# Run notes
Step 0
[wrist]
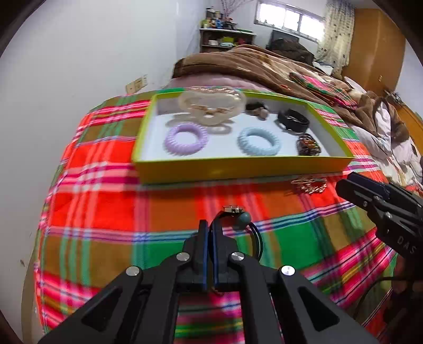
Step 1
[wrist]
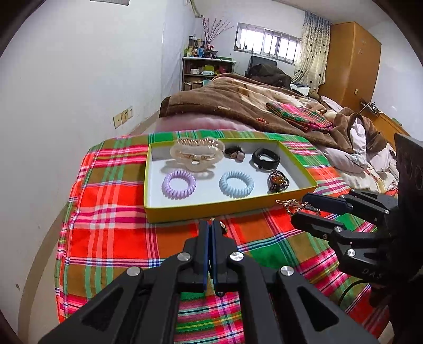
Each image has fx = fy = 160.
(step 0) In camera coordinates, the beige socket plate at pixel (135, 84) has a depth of 94 centimeters.
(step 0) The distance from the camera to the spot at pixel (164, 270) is 7 centimeters.
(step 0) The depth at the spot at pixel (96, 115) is 23 centimeters.
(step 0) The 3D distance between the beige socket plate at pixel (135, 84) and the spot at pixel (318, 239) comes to 128 centimeters.
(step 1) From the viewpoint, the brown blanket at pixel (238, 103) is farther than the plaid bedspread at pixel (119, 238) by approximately 42 centimeters.
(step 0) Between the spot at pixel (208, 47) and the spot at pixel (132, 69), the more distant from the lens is the spot at pixel (208, 47).
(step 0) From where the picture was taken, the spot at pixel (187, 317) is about 9 centimeters away.
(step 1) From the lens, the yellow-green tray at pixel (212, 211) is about 20 centimeters away.
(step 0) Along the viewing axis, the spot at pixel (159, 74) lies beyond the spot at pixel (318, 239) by 104 centimeters.
